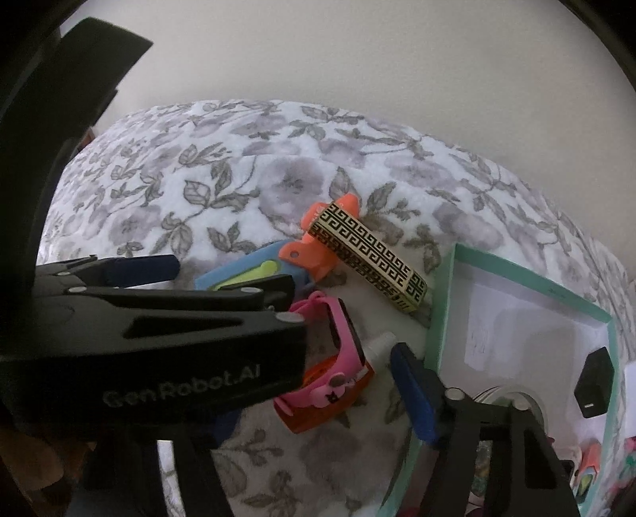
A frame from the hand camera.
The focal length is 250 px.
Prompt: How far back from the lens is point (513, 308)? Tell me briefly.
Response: 142 millimetres from the camera.

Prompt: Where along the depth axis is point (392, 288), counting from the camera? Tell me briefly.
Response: Close to 137 millimetres.

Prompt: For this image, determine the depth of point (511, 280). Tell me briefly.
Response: 139 millimetres from the camera.

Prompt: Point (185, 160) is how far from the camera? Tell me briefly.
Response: Around 233 millimetres.

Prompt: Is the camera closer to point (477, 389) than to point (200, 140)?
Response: yes

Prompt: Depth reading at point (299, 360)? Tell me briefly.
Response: It's about 65 millimetres away.

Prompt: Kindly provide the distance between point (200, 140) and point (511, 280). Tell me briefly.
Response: That's roughly 370 millimetres.

